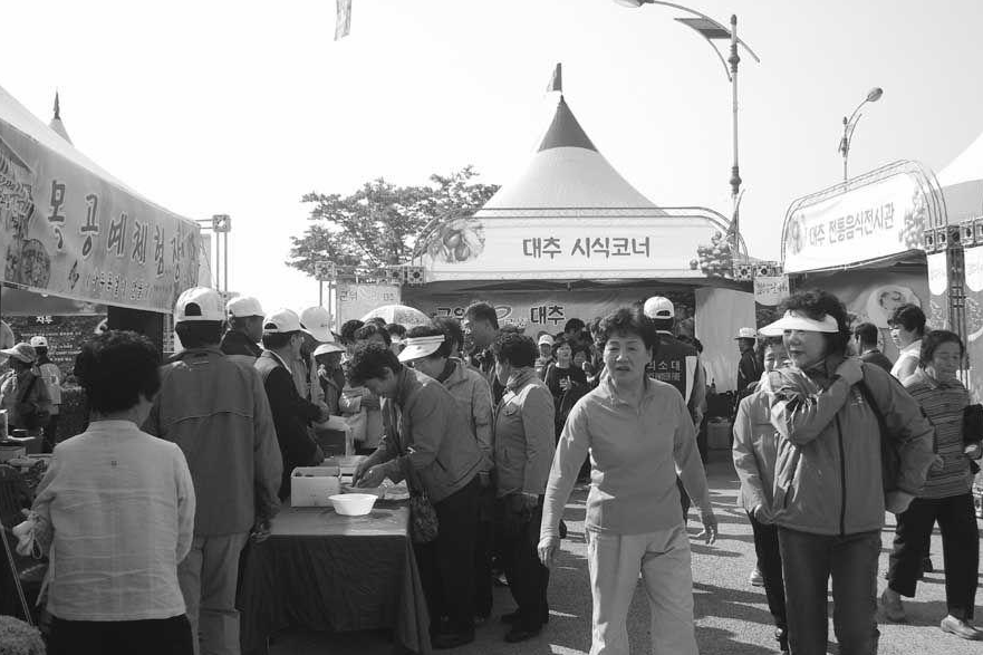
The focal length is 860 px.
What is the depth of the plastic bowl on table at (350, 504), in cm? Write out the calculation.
Opposite edges: (329, 499), (377, 499)
Real size ≈ 22.1 cm
Size in pixels = 377 − 329 = 48 px
Depth = focal length × real size / size in pixels = 860 × 22.1 / 48 = 396.0 cm
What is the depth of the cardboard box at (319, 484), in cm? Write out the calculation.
Opposite edges: (290, 488), (342, 488)
Real size ≈ 25.9 cm
Size in pixels = 342 − 290 = 52 px
Depth = focal length × real size / size in pixels = 860 × 25.9 / 52 = 428.3 cm
